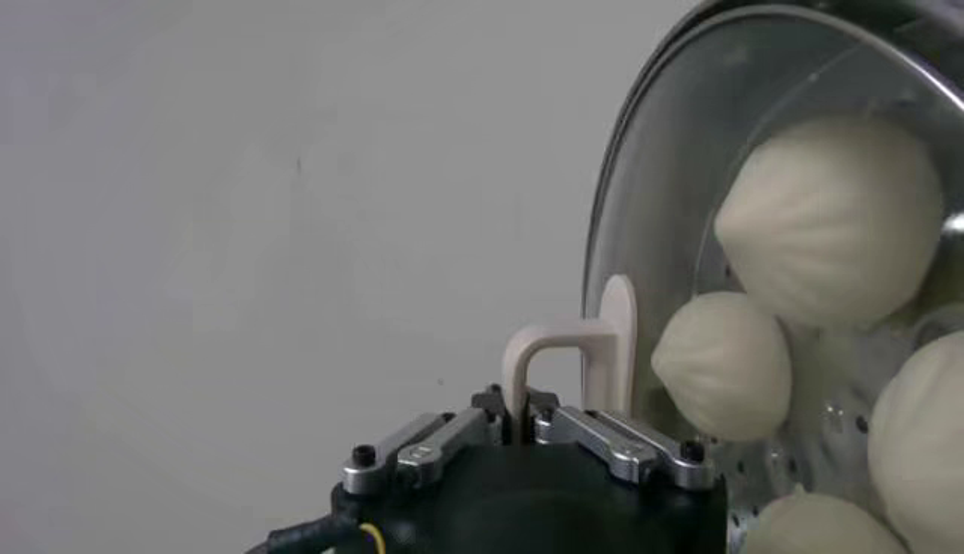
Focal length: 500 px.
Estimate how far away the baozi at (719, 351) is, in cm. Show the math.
True size: about 7.1 cm
Edges: (688, 302), (769, 432)
Size in pixels = sqrt((769 - 688)^2 + (432 - 302)^2) = 153 px
Distance = focal length * true size / size in pixels = 500 * 7.1 / 153 = 23.2 cm
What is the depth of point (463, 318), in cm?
51.7
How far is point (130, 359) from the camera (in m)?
0.516
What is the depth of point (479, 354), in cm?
52.3
